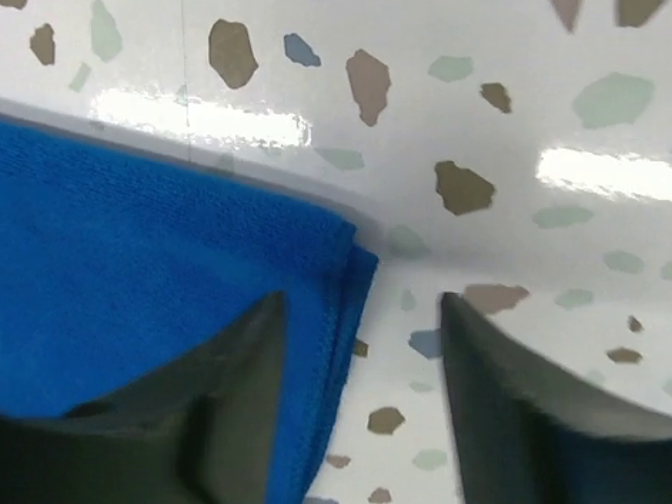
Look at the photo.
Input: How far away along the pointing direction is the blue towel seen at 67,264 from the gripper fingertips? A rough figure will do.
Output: 3 cm
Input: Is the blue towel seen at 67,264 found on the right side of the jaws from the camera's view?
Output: no
